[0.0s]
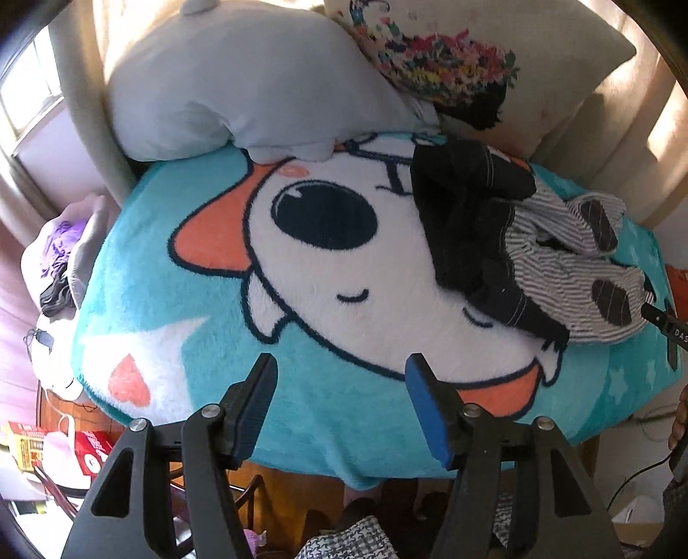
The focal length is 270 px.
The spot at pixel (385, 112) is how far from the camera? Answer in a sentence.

It's 26.8 cm away.

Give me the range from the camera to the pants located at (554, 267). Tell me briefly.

Roughly 23.2 cm.

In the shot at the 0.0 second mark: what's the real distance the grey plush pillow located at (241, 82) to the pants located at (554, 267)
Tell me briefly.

39.7 cm or so.

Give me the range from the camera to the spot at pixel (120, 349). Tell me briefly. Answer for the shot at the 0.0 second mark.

About 18.3 cm from the camera.

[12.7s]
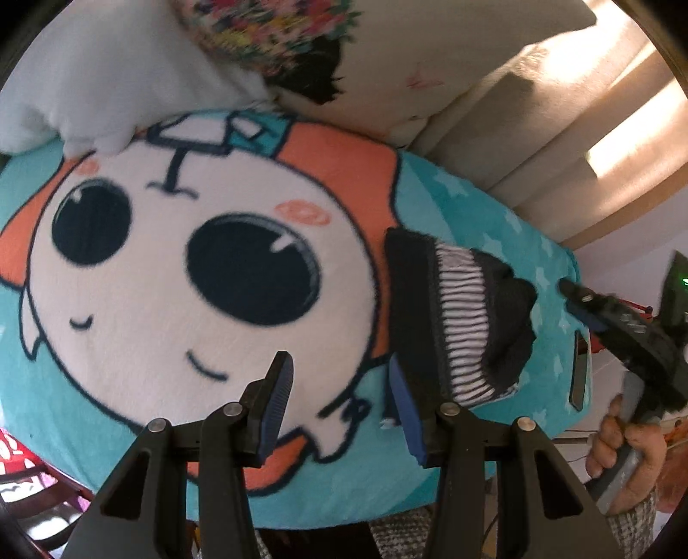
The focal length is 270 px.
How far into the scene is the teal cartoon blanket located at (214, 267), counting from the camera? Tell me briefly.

Maybe 18.0 cm.

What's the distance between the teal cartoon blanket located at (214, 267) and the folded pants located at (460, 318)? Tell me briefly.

About 19.0 cm.

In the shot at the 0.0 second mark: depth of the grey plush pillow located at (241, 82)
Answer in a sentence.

The camera is 19.2 cm from the grey plush pillow located at (241, 82).

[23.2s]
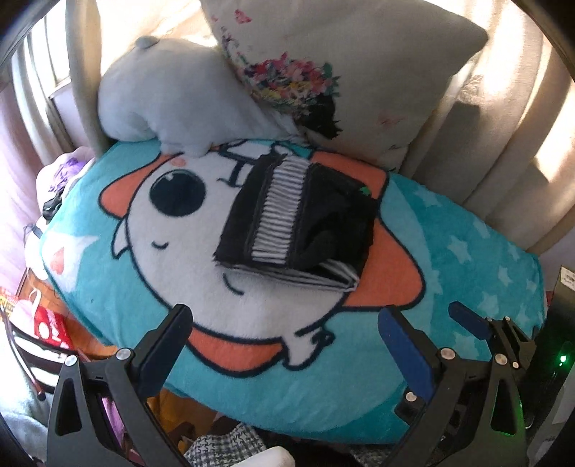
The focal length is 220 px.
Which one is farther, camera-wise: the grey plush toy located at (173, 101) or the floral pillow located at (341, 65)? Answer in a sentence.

My answer is the grey plush toy.

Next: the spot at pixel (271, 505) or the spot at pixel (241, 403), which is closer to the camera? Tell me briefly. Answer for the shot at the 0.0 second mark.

The spot at pixel (241, 403), by the look of it.

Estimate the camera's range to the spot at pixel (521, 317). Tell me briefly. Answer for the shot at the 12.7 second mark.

Approximately 19.3 cm.

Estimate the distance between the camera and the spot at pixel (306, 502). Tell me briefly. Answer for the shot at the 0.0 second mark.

69.8 cm from the camera.

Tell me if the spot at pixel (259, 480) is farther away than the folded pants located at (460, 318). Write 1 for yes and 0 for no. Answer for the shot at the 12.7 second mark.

0

